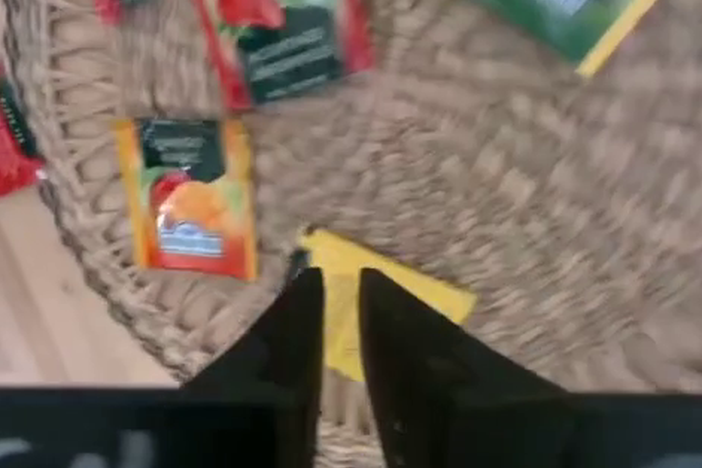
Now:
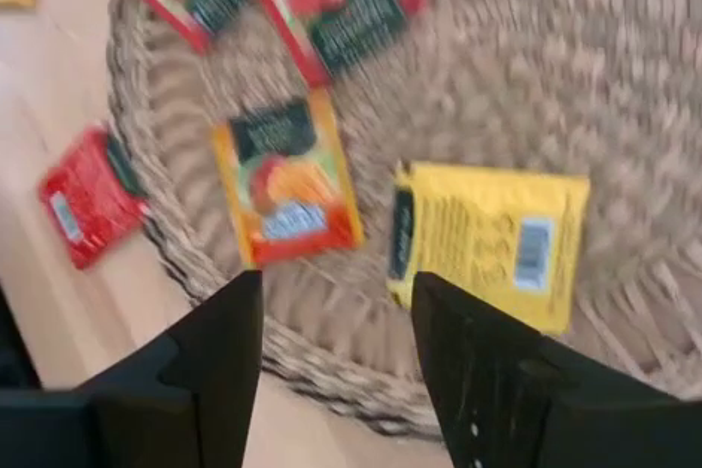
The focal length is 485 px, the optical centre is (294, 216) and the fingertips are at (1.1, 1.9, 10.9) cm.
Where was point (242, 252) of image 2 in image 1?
[137, 250]
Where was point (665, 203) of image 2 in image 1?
[531, 337]
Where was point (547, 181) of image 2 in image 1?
[439, 288]
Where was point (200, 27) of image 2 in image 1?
out of view
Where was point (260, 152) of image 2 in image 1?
[164, 165]
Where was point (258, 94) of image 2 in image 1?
[173, 91]
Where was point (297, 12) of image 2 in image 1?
[228, 19]
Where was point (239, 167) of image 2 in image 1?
[141, 170]
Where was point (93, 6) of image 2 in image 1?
out of view
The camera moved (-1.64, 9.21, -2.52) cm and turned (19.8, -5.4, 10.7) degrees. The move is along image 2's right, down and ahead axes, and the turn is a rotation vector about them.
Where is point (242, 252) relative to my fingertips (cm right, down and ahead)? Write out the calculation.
In image 1: (137, 250)
Lens distortion: small
With the camera's turn undone = (137, 250) rotated by (-19.8, 5.4, -10.7) degrees = (200, 454)
Parallax in y = 454 - 252 = 202 px
Pixels from centre = 454 - 216 = 238 px
Depth = (focal length · move down - pixels from centre · move ahead) / parallax = (485 · 9.21 - 238 · (-2.52)) / 202 = (4466.85 - (-599.76)) / 202 = 5066.61 / 202 = 25.1 cm
Right of the camera = (x - centre x) · depth / focal length = (242 - 294) · 25.1 / 485 = -2.7 cm
Down from the camera = (y - centre y) · depth / focal length = (252 - 216) · 25.1 / 485 = 1.9 cm
Offset = (right, down, depth) - fingertips = (-2.7, 1.9, 25.1) - (1.1, 1.9, 10.9) = (-3.8, 0.0, 14.2) cm
Between the fingers? no
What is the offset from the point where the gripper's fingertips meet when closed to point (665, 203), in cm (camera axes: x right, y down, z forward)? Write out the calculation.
In image 1: (531, 337)
Lens distortion: small
With the camera's turn undone = (531, 337) rotated by (-19.8, 5.4, -10.7) degrees = (674, 488)
Parallax in y = 488 - 203 = 285 px
Pixels from centre = 488 - 216 = 272 px
Depth = (focal length · move down - pixels from centre · move ahead) / parallax = (485 · 9.21 - 272 · (-2.52)) / 285 = (4466.85 - (-685.44)) / 285 = 5152.29 / 285 = 18.1 cm
Right of the camera ≈ 14.0 cm
Down from the camera ≈ -0.5 cm
Offset = (right, down, depth) - fingertips = (14.0, -0.5, 18.1) - (1.1, 1.9, 10.9) = (12.9, -2.4, 7.2) cm
Between the fingers? no
